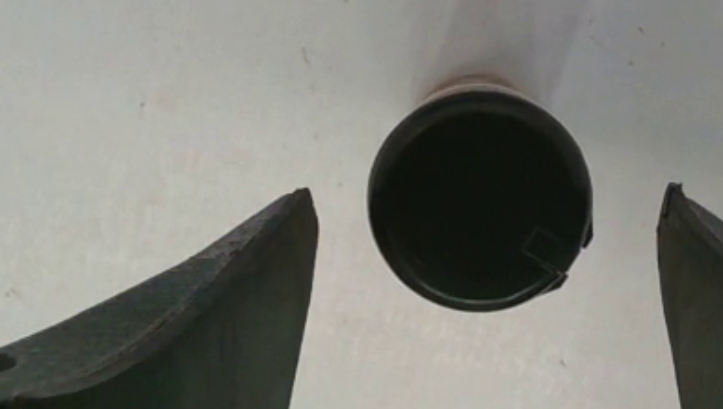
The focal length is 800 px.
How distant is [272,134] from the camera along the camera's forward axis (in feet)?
0.829

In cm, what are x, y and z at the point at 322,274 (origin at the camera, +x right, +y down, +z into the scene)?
(-1.1, 2.1, 25.9)

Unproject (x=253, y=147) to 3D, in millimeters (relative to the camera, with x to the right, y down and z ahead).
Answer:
(-32, -18, 254)

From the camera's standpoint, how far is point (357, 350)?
0.263m

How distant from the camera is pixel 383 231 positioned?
5.79 inches

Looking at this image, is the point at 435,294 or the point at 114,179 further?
the point at 114,179

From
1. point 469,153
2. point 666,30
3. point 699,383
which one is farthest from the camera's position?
point 666,30

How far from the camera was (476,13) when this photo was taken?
0.237 m

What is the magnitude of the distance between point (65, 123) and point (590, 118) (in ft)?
0.526

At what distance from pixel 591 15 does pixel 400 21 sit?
0.191 feet

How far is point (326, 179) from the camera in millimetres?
253

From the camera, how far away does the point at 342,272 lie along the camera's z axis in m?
0.258

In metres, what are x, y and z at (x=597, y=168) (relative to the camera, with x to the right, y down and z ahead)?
(0.073, -0.011, 0.241)

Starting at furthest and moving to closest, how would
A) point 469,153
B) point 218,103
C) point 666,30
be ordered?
point 218,103
point 666,30
point 469,153

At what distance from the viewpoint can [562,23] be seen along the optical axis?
23.4 centimetres

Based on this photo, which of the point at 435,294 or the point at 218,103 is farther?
the point at 218,103

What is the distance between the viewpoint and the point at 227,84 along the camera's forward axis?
251 millimetres

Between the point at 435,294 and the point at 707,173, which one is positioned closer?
the point at 435,294

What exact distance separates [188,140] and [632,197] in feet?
0.454

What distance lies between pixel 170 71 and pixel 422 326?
0.111 m

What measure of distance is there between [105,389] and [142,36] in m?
0.194

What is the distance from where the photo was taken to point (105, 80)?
0.256 meters

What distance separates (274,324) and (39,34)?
0.169 meters
